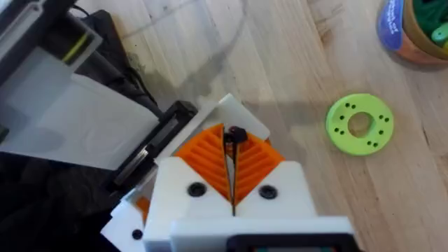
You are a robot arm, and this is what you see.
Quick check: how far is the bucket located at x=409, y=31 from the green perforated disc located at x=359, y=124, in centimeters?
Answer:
I get 13.9 cm.
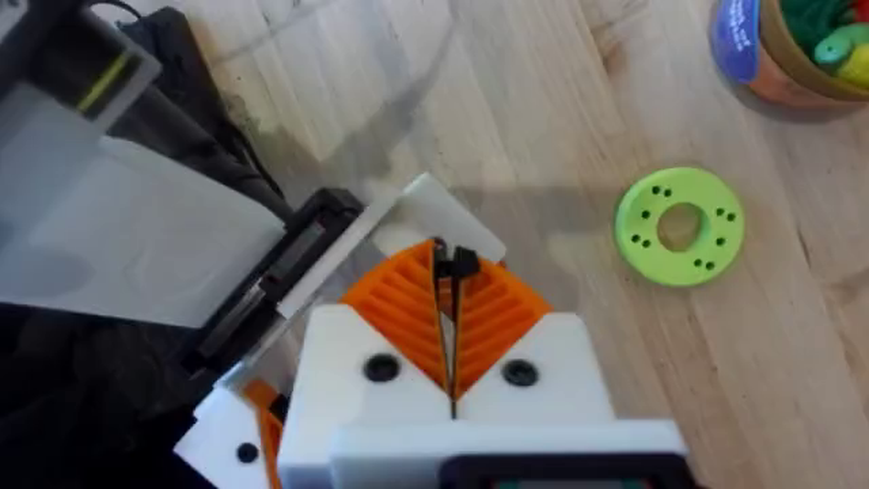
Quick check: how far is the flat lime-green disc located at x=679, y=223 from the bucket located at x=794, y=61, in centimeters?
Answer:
I get 13.5 cm.
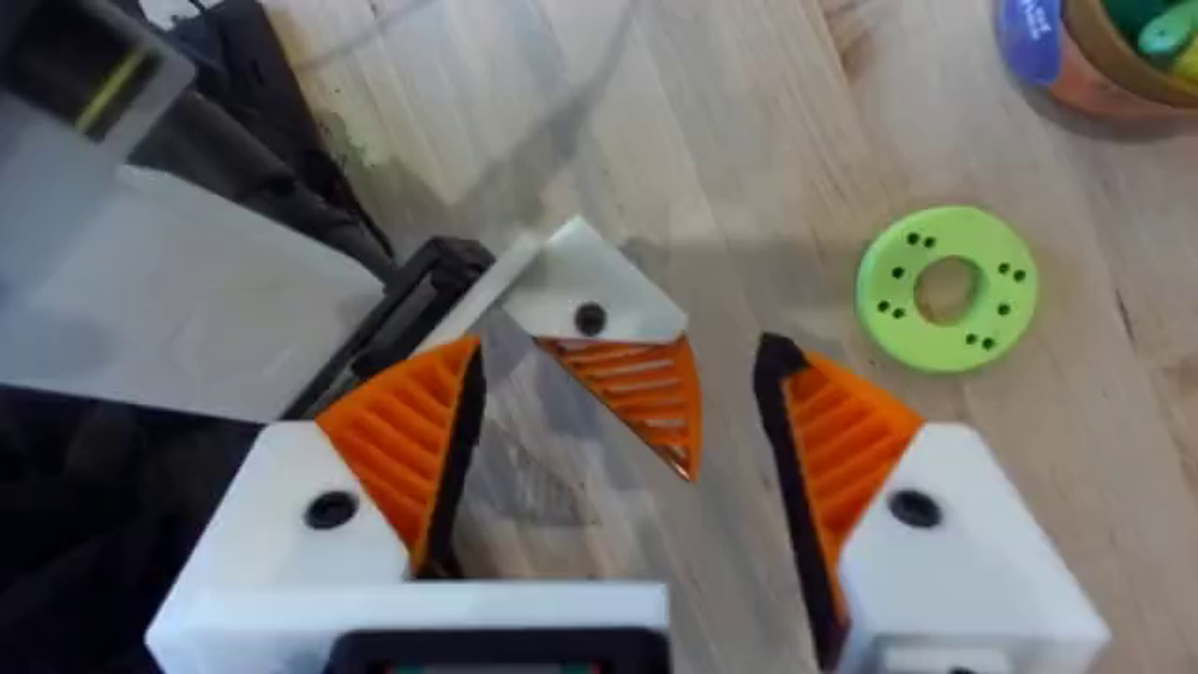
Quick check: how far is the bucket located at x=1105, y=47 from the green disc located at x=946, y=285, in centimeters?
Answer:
I get 13.7 cm.
